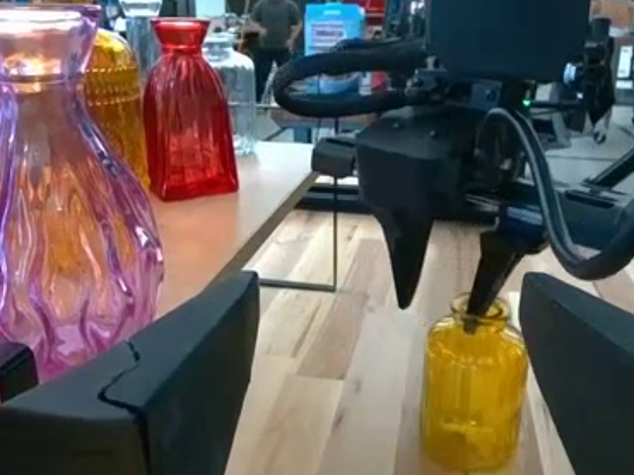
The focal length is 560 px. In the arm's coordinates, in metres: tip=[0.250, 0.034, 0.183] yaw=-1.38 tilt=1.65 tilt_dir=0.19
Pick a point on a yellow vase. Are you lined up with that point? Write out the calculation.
Yellow vase: at (474, 368)
Spot straight below the gripper: below the image
Offset right in the image ≈ 0.060 m
Offset up in the image ≈ 0.173 m
Image right, in the arm's axes = (cos(yaw), sin(yaw)) = (cos(-1.38), sin(-1.38)) = (0.190, -0.982)
Image up, in the arm's axes = (-sin(yaw), cos(yaw)) = (0.982, 0.190)
Move = offset right · image right + offset up · image up = 0.060 · (0.190, -0.982) + 0.173 · (0.982, 0.190) = (0.181, -0.026) m
New position = tip + move = (0.250, 0.034) + (0.181, -0.026) = (0.431, 0.008) m
Length of the move = √(0.181² + (-0.026)²) = 0.183 m
Lined up (within 0.02 m)? 0.183 ≥ 0.02, so no
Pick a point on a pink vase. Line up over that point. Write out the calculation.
Pink vase: at (53, 246)
Spot straight below the gripper: below the image
Offset right in the image ≈ -0.092 m
Offset up in the image ≈ 0.042 m
Image right, in the arm's axes = (cos(yaw), sin(yaw)) = (cos(-1.38), sin(-1.38)) = (0.190, -0.982)
Image up, in the arm's axes = (-sin(yaw), cos(yaw)) = (0.982, 0.190)
Move = offset right · image right + offset up · image up = -0.092 · (0.190, -0.982) + 0.042 · (0.982, 0.190) = (0.024, 0.098) m
New position = tip + move = (0.250, 0.034) + (0.024, 0.098) = (0.274, 0.132) m
Length of the move = √(0.024² + 0.098²) = 0.101 m
Lined up before moving (within 0.02 m)? 0.101 ≥ 0.02, so no
